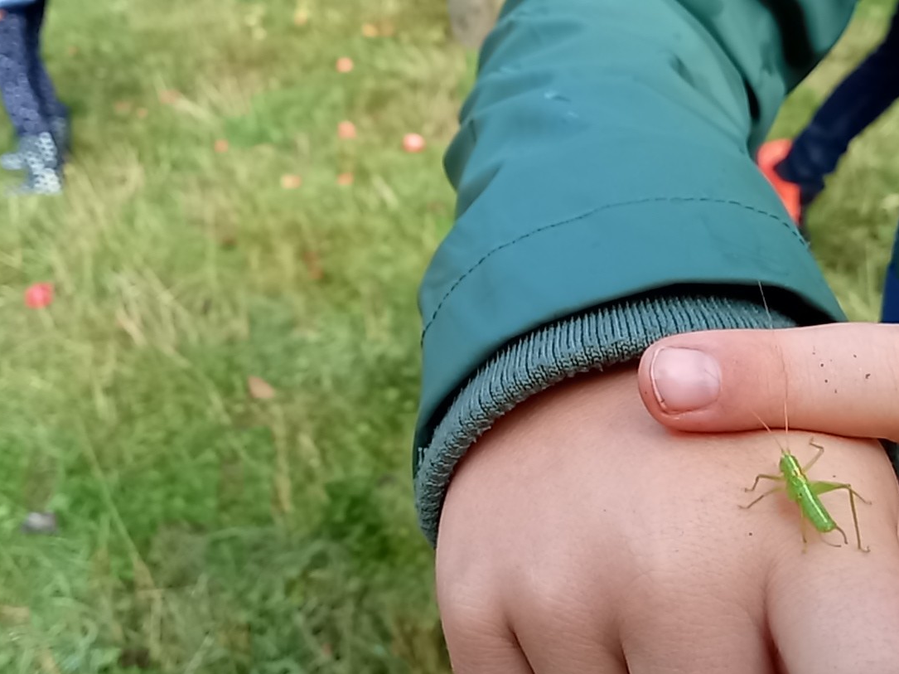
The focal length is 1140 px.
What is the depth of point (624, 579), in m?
0.15
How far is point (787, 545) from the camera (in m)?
0.15
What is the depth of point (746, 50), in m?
0.24
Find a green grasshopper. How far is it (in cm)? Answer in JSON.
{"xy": [805, 484], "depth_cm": 15.4}
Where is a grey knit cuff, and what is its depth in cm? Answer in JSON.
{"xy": [558, 366], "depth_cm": 17.1}
